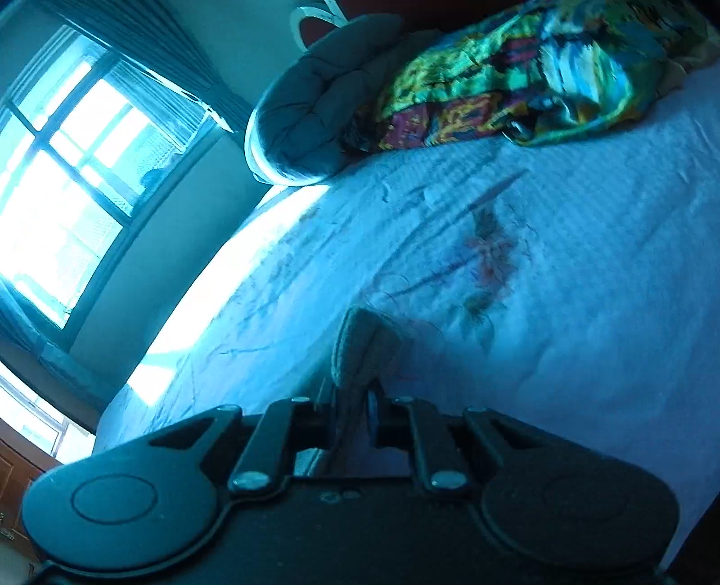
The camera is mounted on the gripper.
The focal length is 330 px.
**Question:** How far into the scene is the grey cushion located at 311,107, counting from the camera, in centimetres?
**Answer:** 63.9 centimetres or so.

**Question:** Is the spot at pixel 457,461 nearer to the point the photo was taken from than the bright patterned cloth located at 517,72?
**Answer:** Yes.

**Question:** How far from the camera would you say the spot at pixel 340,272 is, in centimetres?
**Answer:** The spot at pixel 340,272 sits about 37.7 centimetres away.

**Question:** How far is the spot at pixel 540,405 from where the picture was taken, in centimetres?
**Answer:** Maybe 14.1 centimetres.

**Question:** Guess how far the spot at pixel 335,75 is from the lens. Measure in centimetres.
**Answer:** Its depth is about 62.7 centimetres.

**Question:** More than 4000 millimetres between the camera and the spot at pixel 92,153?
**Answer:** No.

